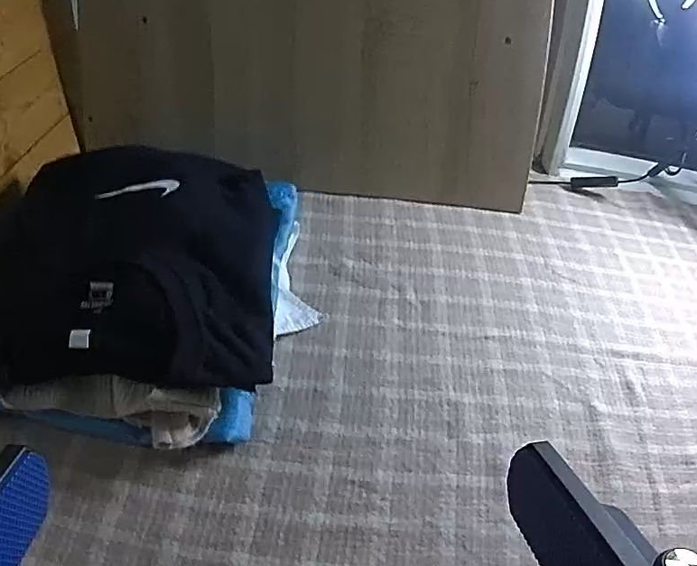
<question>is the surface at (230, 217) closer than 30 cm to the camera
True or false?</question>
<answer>False.</answer>
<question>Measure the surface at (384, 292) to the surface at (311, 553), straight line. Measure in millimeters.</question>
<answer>~270 mm.</answer>
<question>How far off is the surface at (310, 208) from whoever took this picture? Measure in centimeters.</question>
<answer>~64.0 cm.</answer>
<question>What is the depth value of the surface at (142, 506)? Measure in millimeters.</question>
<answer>~351 mm.</answer>
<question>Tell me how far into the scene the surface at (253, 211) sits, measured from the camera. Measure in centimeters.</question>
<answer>~47.2 cm.</answer>
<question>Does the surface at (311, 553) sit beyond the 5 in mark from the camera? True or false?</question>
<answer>True.</answer>
